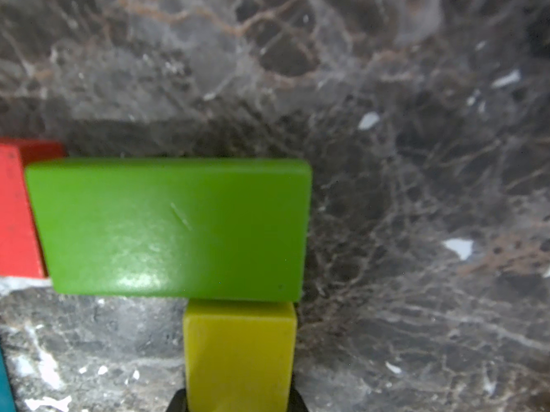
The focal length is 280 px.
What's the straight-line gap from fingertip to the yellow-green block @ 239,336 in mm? 37
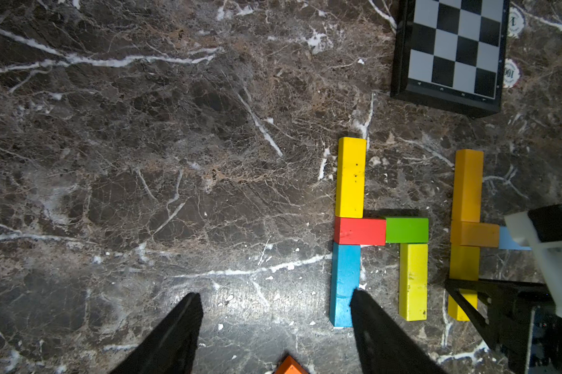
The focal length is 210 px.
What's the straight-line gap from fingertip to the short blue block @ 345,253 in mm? 175
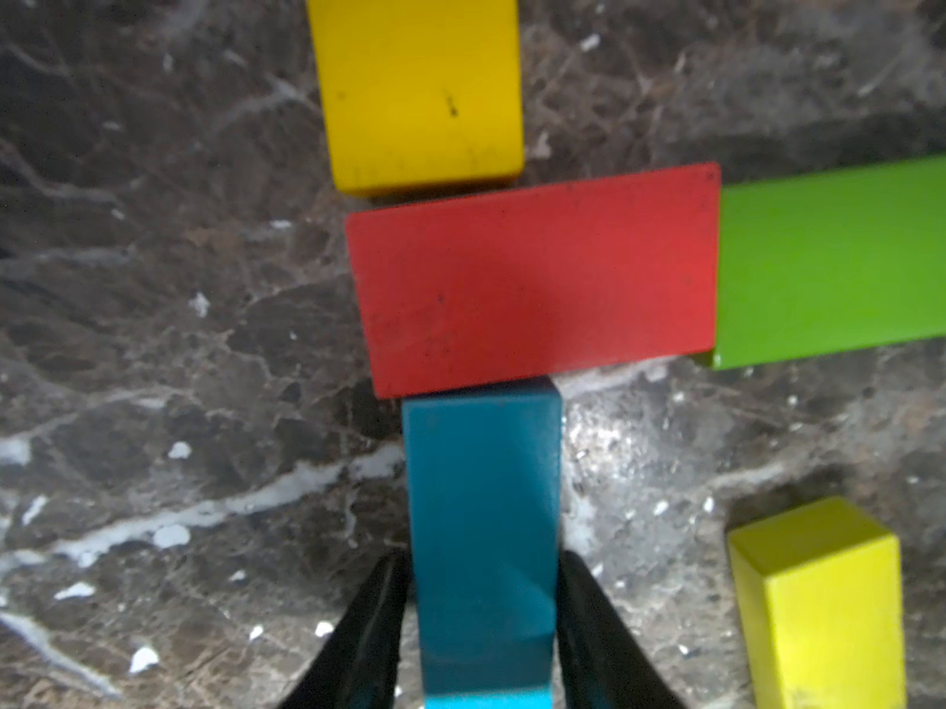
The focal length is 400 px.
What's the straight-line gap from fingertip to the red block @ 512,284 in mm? 67
